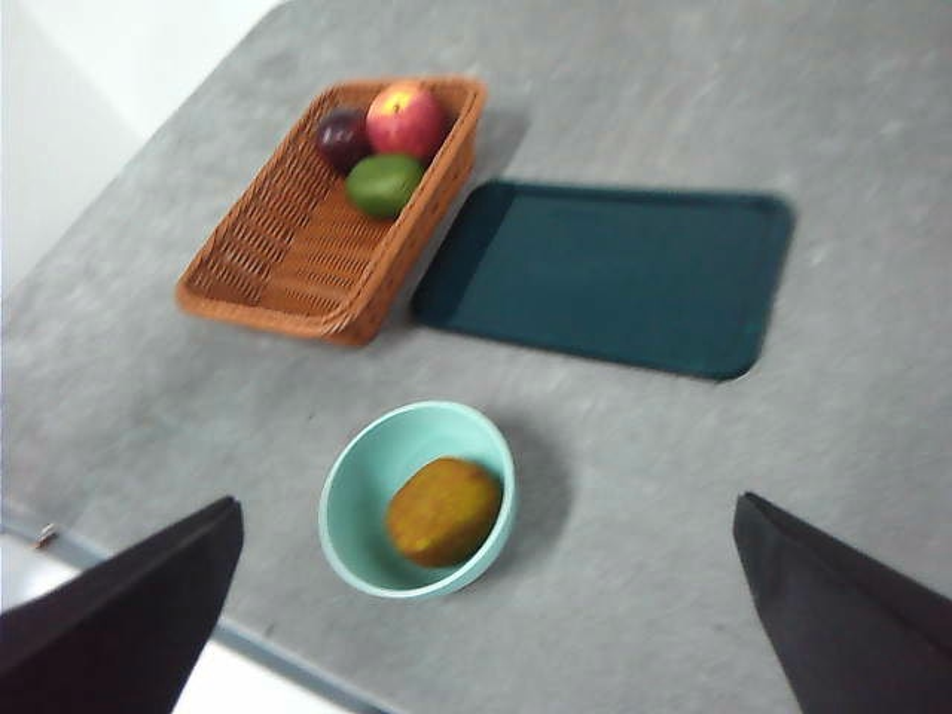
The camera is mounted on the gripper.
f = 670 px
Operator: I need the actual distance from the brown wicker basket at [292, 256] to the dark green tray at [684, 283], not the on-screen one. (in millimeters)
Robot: about 357 millimetres
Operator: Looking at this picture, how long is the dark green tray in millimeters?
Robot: about 267 millimetres
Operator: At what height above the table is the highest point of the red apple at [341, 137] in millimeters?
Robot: about 73 millimetres
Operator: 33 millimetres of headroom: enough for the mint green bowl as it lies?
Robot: no
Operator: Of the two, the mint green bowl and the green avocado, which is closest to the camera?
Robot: the mint green bowl
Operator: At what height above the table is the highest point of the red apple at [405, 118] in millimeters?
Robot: about 80 millimetres
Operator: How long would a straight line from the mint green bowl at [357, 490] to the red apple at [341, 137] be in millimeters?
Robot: about 339 millimetres
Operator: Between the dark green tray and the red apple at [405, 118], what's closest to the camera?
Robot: the dark green tray
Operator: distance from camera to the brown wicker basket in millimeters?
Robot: about 625 millimetres
